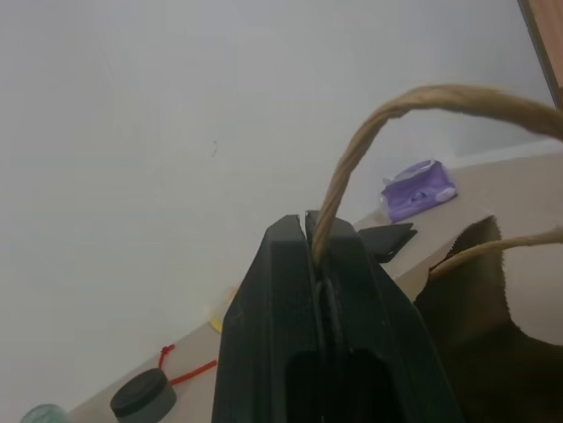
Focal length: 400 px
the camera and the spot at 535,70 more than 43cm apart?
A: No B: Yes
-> B
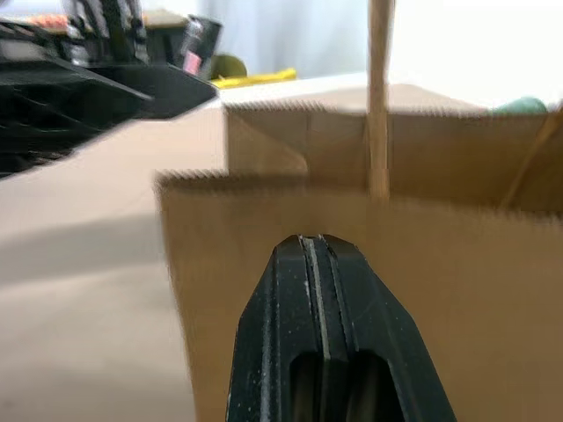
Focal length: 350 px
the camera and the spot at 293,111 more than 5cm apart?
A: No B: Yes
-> B
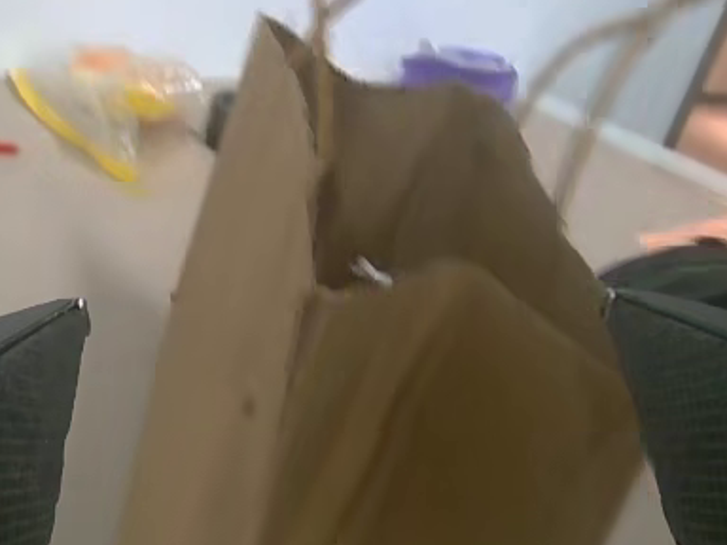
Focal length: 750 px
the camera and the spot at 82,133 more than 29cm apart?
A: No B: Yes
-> B
